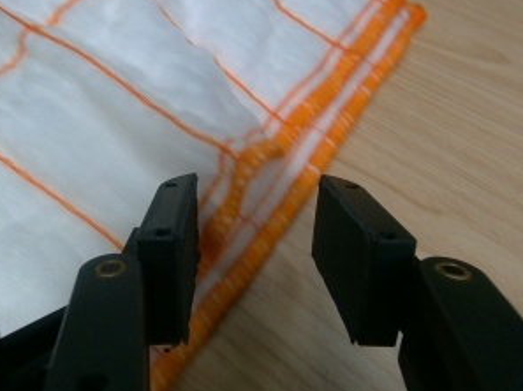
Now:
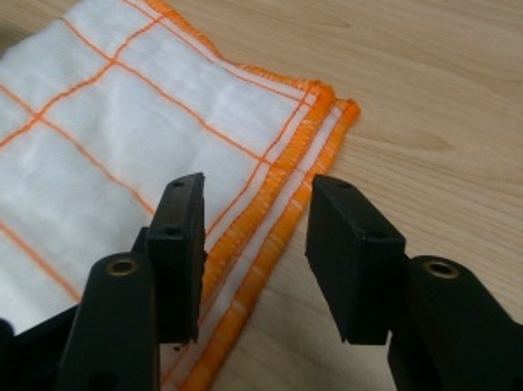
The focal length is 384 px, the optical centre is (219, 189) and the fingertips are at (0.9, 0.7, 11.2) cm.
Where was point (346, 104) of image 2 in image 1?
[414, 9]
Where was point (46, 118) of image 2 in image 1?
out of view
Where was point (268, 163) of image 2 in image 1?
[341, 48]
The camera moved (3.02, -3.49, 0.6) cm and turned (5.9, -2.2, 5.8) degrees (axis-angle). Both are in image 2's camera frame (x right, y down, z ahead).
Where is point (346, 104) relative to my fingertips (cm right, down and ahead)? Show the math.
Same point in image 1: (414, 9)
Lens distortion: small
Without the rotation = (414, 9) rotated by (-5.9, 2.2, -5.8) degrees = (407, 34)
Parallax in y = 34 − 104 = -70 px
Pixels from centre = 34 − 189 = -155 px
Depth = (focal length × move down − pixels from centre × move ahead) / parallax = (384 × (-3.49) − (-155) × 0.6) / (-70) = (-1340.16 − (-93)) / (-70) = -1247.16 / (-70) = 17.8 cm
Right of the camera = (x − centre x) × depth / focal length = (346 − 219) × 17.8 / 384 = 5.9 cm
Down from the camera = (y − centre y) × depth / focal length = (104 − 189) × 17.8 / 384 = -3.9 cm
Offset = (right, down, depth) − fingertips = (5.9, -3.9, 17.8) − (0.9, 0.7, 11.2) = (5.0, -4.6, 6.6) cm
Between the fingers? no
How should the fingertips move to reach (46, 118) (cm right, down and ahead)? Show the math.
Same point in image 1: out of view, so can't triangulate
Depth ≈ 14.5 cm
Right of the camera = (x − centre x) × depth / focal length = (46 − 219) × 14.5 / 384 = -6.5 cm
Down from the camera = (y − centre y) × depth / focal length = (118 − 189) × 14.5 / 384 = -2.7 cm
Offset = (right, down, depth) − fingertips = (-6.5, -2.7, 14.5) − (0.9, 0.7, 11.2) = (-7.4, -3.4, 3.3) cm
Between the fingers? no
